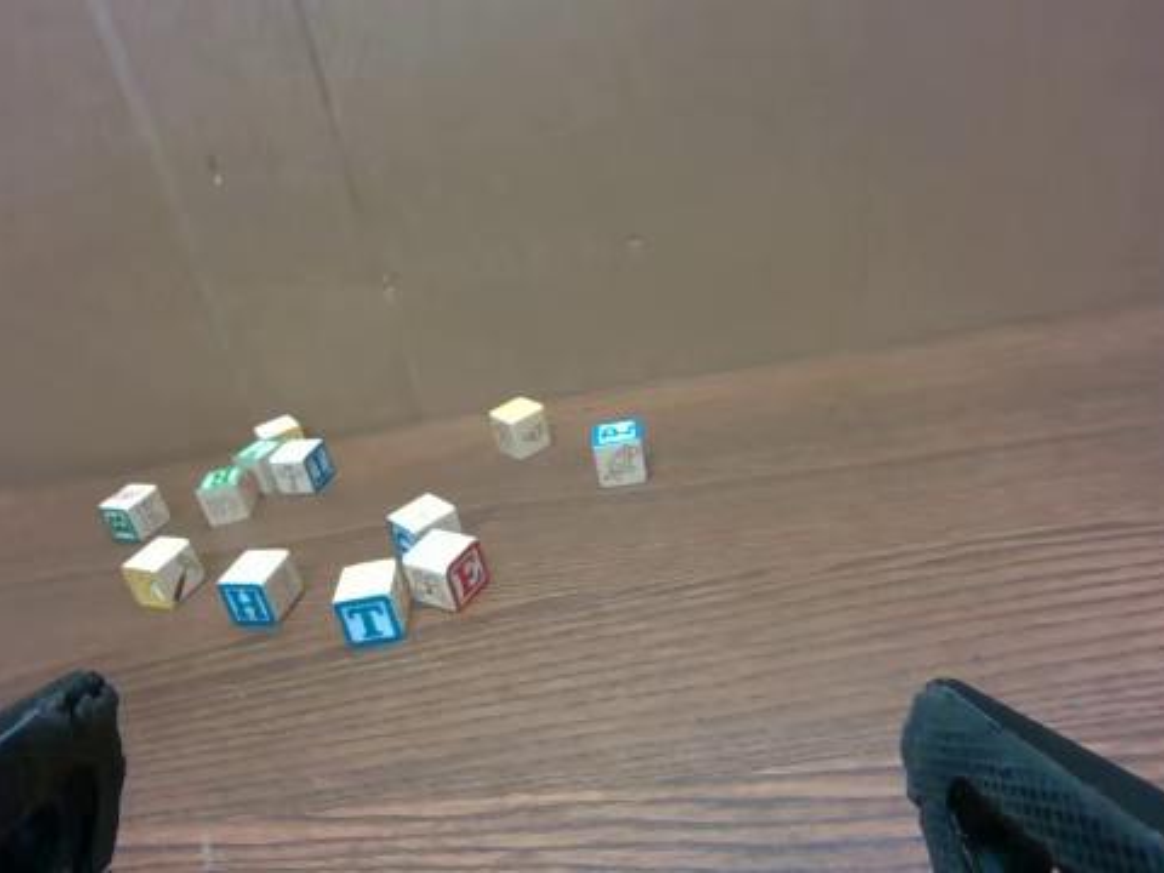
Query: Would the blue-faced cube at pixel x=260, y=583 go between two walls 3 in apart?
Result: Yep.
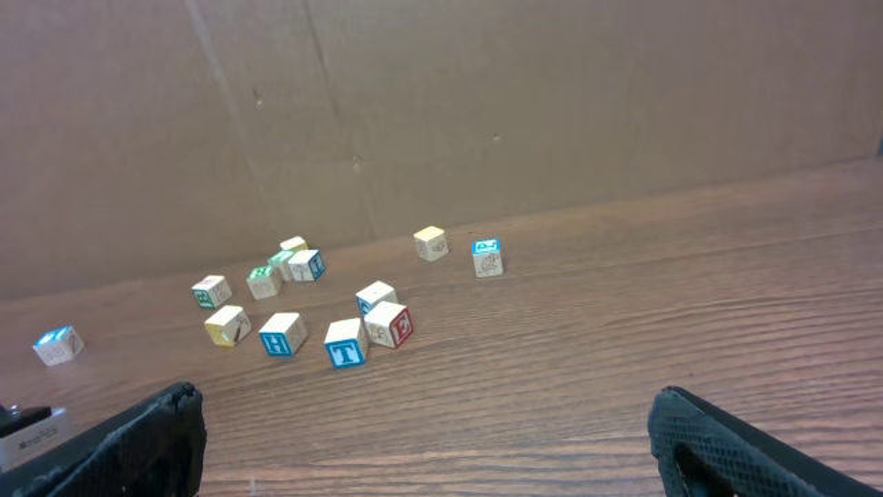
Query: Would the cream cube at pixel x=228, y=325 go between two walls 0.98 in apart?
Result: Nope.
